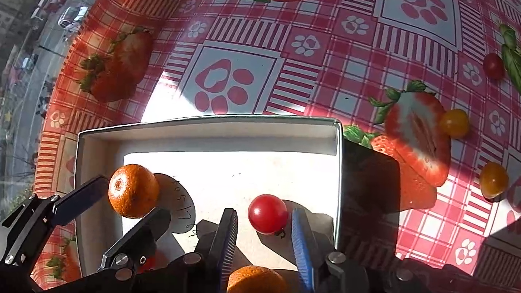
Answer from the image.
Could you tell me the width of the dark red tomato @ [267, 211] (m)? 0.021 metres
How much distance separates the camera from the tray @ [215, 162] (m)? 0.147 metres
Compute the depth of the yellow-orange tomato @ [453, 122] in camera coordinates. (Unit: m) 0.100 metres
